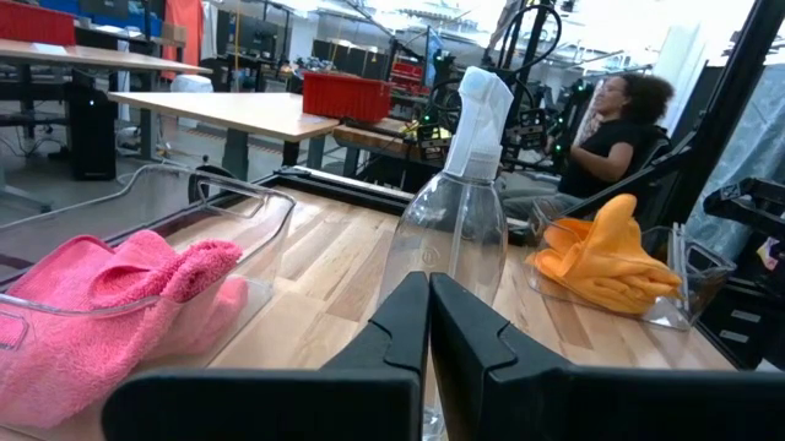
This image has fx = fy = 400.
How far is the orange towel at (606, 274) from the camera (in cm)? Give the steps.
Physical size: about 16.3 cm
Endpoints: (576, 220), (628, 313)
Size in pixels = sqrt((628 - 576)^2 + (313 - 220)^2) = 107 px
Depth = focal length * physical size / size in pixels = 400 * 16.3 / 107 = 60.9 cm
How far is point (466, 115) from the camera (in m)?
0.235
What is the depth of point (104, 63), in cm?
234.6
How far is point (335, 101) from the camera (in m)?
2.048
